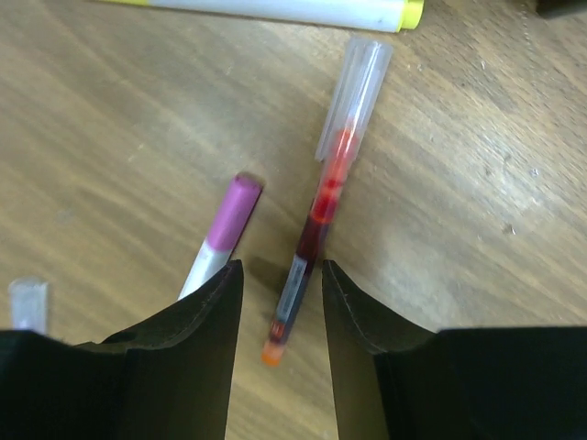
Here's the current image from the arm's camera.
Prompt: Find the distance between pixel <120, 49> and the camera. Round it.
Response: 0.14 meters

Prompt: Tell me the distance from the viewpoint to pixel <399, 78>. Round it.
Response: 0.13 meters

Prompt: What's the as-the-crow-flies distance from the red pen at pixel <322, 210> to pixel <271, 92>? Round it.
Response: 0.05 meters

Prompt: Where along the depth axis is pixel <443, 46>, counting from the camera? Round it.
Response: 0.12 meters

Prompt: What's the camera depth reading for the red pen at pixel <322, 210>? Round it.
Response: 0.14 meters

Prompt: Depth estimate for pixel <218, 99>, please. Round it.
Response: 0.14 meters

